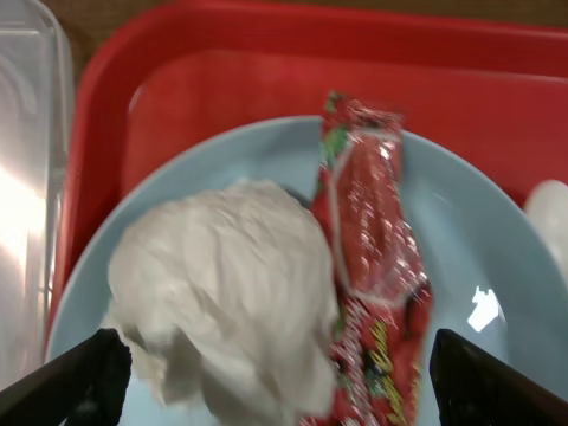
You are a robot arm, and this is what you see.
Prompt: does the plate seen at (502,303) fall within 24 centimeters of gripper tips
Response: Yes.

